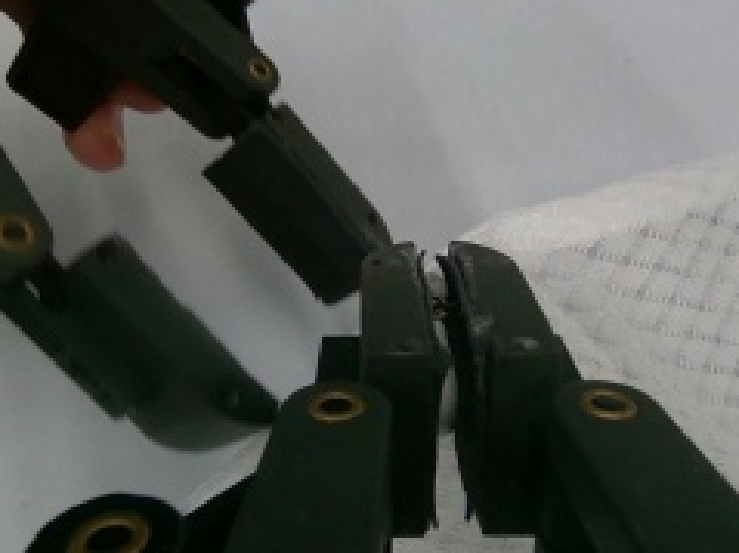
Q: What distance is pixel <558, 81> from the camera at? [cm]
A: Around 19.7 cm
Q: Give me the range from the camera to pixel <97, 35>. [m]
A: Around 0.142 m
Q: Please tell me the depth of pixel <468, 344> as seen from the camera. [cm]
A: Around 8.6 cm
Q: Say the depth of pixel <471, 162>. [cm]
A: Around 19.1 cm
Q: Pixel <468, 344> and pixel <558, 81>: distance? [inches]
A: Around 5.4 in
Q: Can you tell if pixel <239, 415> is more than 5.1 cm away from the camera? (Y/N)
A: Y
